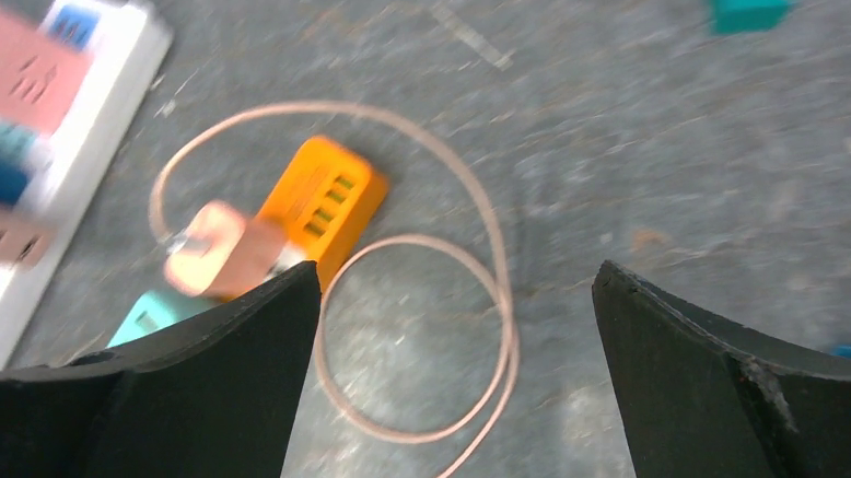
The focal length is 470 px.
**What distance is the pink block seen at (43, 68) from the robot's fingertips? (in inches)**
12.3 inches.

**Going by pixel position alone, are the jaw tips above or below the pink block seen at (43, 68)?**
Below.

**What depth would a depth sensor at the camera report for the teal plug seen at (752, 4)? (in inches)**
10.1 inches.

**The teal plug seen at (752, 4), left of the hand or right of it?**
Right.

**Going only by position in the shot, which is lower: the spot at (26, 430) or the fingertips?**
The spot at (26, 430).

